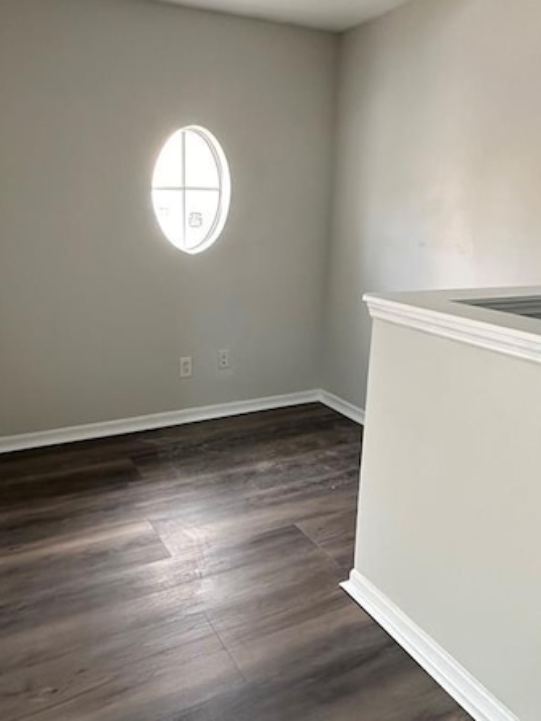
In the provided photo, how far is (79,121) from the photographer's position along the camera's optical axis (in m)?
2.63

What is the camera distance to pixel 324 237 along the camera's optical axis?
3.68 m

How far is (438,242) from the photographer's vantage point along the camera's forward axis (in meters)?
2.99

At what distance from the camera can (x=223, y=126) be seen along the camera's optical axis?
121 inches

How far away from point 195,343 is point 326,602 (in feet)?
5.73

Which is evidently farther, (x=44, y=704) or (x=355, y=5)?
(x=355, y=5)

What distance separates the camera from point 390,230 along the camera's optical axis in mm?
3254

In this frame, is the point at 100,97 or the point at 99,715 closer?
the point at 99,715

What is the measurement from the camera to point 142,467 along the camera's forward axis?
2.85 metres

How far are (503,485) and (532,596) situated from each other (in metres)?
0.27

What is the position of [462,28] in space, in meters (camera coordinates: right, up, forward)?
(0.92, 1.64, 2.62)

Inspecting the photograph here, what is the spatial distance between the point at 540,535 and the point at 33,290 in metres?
2.44

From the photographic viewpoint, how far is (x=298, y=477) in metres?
2.88

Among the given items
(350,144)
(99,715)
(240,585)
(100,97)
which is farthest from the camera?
(350,144)

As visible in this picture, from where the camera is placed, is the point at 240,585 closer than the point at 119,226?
Yes

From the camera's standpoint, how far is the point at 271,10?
2883 mm

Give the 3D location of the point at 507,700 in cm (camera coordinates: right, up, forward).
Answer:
(60, -88, 164)

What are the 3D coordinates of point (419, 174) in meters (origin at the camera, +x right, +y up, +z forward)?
(0.79, 1.04, 3.01)

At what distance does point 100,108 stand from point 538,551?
8.70ft

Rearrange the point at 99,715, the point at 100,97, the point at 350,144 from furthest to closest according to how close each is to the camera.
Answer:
the point at 350,144 → the point at 100,97 → the point at 99,715

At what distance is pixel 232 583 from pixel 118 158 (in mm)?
2153

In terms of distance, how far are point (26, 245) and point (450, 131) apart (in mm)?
2265

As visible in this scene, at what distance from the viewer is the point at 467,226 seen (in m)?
2.82
